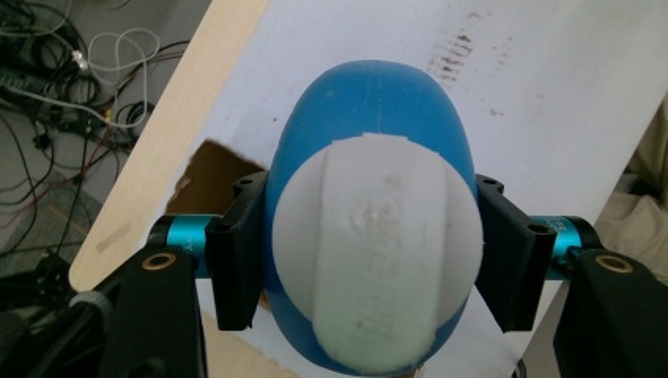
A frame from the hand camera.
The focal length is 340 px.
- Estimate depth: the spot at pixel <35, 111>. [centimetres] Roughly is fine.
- Approx. 140cm.
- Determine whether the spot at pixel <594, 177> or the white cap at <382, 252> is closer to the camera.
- The white cap at <382, 252>.
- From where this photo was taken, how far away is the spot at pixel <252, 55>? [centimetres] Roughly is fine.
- Approx. 48cm.
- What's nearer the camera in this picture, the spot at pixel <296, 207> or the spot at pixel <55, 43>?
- The spot at pixel <296, 207>.
